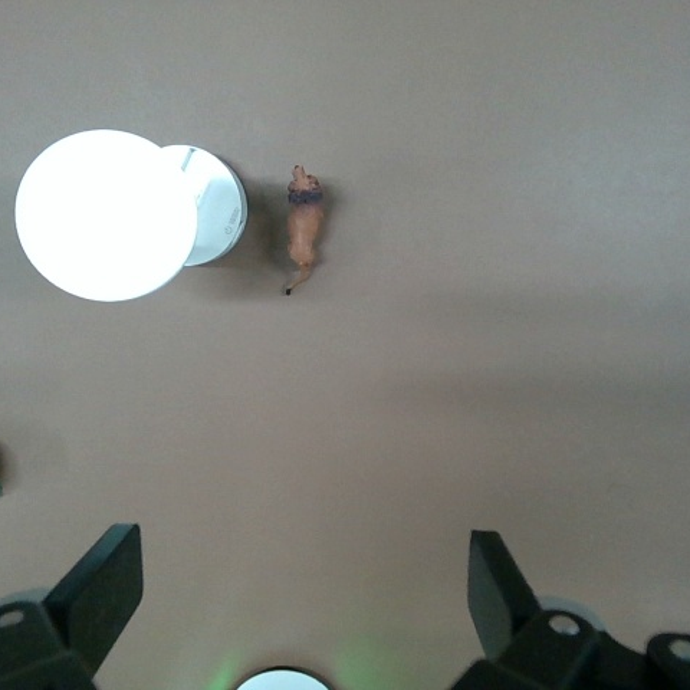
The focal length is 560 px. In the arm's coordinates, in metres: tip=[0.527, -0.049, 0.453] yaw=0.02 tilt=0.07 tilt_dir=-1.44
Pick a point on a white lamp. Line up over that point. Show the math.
White lamp: at (117, 212)
Going straight down, the gripper lands at: (328, 343)
Error right in the picture: about -0.135 m
Error up in the picture: about 0.125 m
Picture right, in the arm's axes = (cos(yaw), sin(yaw)) = (cos(0.02), sin(0.02)) = (1.000, 0.020)
Picture up, in the arm's axes = (-sin(yaw), cos(yaw)) = (-0.020, 1.000)
Move = error right * picture right + error up * picture up = -0.135 * (1.000, 0.020) + 0.125 * (-0.020, 1.000) = (-0.138, 0.122) m
Goal = tip + move = (0.527, -0.049) + (-0.138, 0.122) = (0.389, 0.073) m
Length of the move = sqrt((-0.138)^2 + 0.122^2) = 0.184 m
Lined up already (within 0.02 m)? 0.184 >= 0.02, so no
